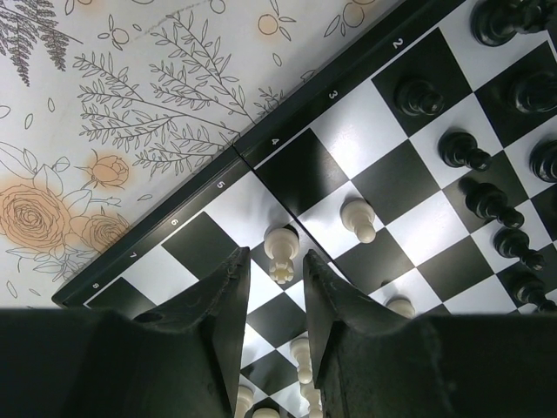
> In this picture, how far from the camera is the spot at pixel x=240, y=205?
Looks like 16.5 cm.
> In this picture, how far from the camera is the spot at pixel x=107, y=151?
Looks like 17.0 cm.
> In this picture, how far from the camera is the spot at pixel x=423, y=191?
Looks like 16.1 cm.
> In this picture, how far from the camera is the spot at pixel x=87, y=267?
Looks like 18.4 cm.
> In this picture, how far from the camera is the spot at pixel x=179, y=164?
Looks like 17.3 cm.
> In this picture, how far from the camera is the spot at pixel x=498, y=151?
Looks like 15.3 cm.
